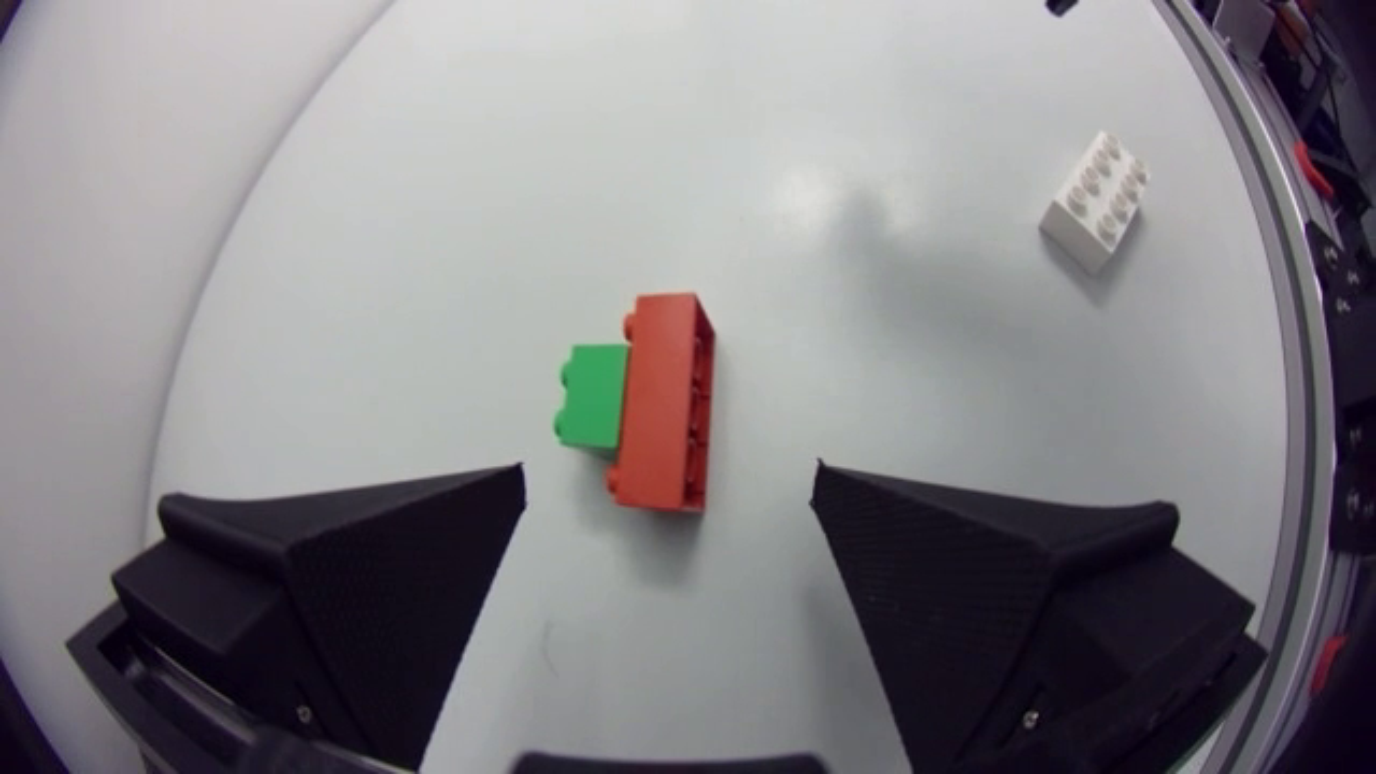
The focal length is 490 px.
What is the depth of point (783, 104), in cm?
20.1
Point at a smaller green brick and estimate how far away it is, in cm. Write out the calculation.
Pixel: (594, 368)
Opposite edges: (585, 447), (596, 344)
Size in the image = sqrt((596 - 585)^2 + (447 - 344)^2) = 104 px
Actual size: about 3.1 cm
Distance = focal length * actual size / size in the image = 490 * 3.1 / 104 = 14.6 cm
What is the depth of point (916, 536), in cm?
6.6
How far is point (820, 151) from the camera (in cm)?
18.7
